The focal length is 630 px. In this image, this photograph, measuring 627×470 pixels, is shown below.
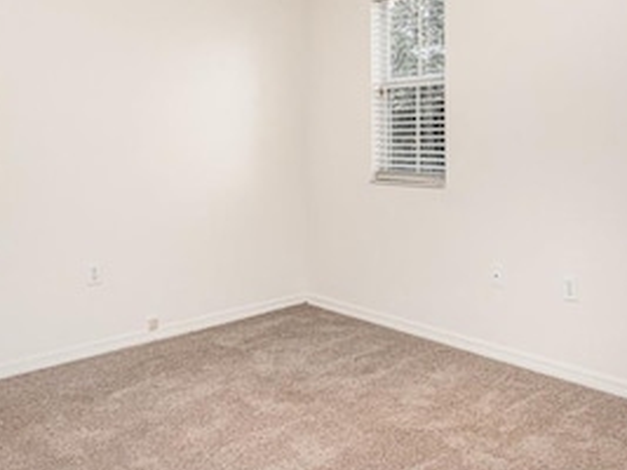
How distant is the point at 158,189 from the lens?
4.20 metres

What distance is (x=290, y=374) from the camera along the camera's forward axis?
11.9 feet

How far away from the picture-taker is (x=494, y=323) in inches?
148

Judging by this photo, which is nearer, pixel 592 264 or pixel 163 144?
pixel 592 264

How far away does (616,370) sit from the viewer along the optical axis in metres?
3.19

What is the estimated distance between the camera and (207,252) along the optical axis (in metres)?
4.49

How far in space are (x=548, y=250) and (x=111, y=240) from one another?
2.59 meters

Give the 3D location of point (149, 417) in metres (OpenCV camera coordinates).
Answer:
(-0.75, 0.81, 3.16)

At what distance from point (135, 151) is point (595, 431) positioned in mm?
2995

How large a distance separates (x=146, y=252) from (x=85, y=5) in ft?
5.15

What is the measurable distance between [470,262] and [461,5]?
1568 millimetres

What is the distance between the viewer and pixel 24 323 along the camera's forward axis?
377 cm

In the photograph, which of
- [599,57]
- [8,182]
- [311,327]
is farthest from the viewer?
[311,327]

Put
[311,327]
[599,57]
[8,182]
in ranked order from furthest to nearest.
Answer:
[311,327] > [8,182] > [599,57]

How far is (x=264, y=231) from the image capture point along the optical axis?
4.80 meters

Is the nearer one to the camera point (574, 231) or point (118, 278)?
point (574, 231)

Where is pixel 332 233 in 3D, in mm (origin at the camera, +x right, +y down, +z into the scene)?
(159, -41, 4829)

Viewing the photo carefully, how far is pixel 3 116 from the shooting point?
3.54 metres

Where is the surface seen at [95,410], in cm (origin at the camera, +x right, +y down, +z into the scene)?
(-102, 80, 326)

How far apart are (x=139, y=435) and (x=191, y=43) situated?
2497 millimetres

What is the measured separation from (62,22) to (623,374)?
3608 millimetres

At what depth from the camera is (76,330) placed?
13.0 feet

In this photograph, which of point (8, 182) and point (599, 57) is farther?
point (8, 182)
